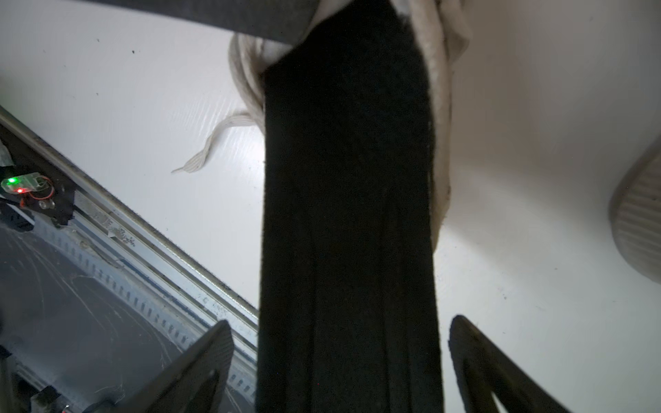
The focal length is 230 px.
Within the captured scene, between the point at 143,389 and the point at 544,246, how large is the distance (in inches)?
8.80

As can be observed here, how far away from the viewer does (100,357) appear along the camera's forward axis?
357 millimetres

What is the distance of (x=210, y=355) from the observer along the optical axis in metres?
0.082

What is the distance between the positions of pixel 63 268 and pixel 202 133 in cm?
30.4

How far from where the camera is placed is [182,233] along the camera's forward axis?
0.239m

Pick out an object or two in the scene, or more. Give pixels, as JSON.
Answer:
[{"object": "black insole", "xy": [347, 214]}]

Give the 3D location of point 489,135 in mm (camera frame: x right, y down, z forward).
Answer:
(100, -40, 149)

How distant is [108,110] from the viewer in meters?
0.213

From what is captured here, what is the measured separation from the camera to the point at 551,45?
5.08 inches

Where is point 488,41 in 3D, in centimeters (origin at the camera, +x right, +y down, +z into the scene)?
(9.0, -8.8, 13.5)

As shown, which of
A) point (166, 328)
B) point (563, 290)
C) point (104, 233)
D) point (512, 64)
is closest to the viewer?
point (512, 64)

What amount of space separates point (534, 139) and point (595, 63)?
0.142 feet

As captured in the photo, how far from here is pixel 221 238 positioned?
22.8 centimetres

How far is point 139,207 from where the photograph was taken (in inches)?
9.55

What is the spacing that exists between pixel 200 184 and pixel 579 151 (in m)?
0.283

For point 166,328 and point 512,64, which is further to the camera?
point 166,328

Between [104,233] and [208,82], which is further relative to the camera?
[104,233]

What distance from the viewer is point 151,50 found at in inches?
7.26
